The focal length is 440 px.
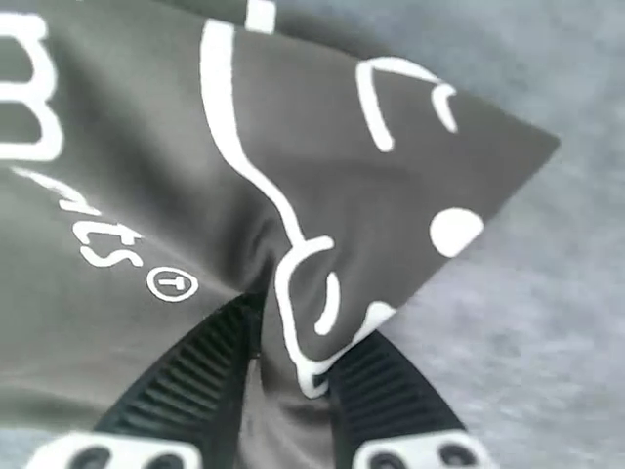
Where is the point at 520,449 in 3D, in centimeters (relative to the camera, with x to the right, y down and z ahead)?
(8.2, 8.9, 18.3)

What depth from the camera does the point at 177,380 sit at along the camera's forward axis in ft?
0.30

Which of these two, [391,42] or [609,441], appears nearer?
[391,42]

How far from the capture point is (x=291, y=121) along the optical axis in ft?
0.29

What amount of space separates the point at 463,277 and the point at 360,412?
5.2 centimetres

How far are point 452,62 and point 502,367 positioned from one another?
0.346 ft

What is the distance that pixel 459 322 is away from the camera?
134 millimetres

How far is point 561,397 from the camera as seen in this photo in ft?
0.52

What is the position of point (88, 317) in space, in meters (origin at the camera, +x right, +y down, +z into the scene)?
(-0.067, 0.023, 0.127)

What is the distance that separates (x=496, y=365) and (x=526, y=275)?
0.137 feet

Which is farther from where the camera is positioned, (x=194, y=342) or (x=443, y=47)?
(x=194, y=342)

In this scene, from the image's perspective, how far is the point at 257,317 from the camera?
0.12 metres

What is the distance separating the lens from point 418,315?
132 mm

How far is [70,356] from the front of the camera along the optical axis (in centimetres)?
13.5

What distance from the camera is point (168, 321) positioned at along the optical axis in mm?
129

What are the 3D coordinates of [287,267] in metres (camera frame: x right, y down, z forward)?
(-0.008, 0.008, 0.106)

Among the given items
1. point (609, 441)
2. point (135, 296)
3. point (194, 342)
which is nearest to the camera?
point (194, 342)

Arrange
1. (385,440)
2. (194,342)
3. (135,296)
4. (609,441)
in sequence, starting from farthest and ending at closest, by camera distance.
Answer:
(609,441) → (135,296) → (194,342) → (385,440)

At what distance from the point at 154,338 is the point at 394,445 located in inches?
3.33

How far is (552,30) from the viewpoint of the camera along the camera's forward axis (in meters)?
0.08

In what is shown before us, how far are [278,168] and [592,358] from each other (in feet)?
0.40

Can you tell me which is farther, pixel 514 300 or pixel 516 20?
pixel 514 300
